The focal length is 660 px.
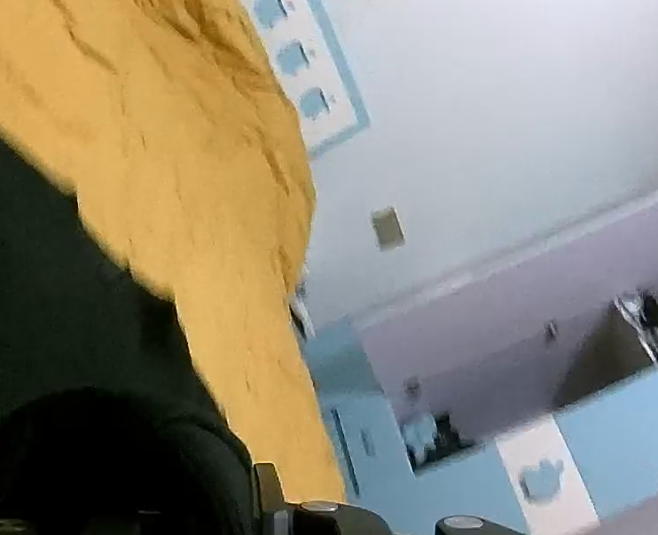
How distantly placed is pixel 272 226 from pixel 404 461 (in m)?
0.933

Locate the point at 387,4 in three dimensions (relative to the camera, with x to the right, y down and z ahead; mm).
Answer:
(190, -794, 1905)

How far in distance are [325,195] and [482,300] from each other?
0.629m

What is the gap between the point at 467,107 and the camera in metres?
2.163

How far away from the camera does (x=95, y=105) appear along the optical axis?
0.801 metres

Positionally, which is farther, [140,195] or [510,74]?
[510,74]

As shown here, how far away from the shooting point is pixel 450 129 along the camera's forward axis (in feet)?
7.206

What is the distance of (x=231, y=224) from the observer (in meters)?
1.302

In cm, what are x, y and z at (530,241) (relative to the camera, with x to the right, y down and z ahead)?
(79.8, -11.0, 254.5)

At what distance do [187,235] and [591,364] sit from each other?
2.036 meters

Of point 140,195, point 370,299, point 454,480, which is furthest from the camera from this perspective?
point 370,299

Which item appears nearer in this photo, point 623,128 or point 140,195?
point 140,195

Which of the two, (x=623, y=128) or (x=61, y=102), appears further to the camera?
(x=623, y=128)

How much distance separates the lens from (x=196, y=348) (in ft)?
2.522

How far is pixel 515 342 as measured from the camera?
7.560 feet

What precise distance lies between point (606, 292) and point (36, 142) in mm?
2151

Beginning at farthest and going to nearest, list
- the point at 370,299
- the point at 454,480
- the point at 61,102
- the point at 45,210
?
the point at 370,299 → the point at 454,480 → the point at 61,102 → the point at 45,210

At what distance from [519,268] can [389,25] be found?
86.3cm

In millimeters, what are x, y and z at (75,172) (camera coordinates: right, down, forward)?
(-253, -99, 633)

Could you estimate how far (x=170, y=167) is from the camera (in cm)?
105.2

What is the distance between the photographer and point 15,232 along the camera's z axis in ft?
1.360

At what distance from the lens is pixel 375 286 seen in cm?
254.6

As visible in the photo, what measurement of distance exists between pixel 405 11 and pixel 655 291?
4.601 feet
